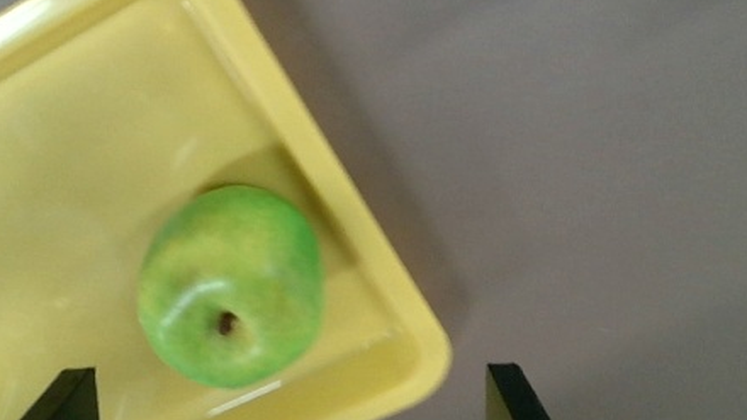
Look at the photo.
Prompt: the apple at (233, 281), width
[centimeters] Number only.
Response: 7.6

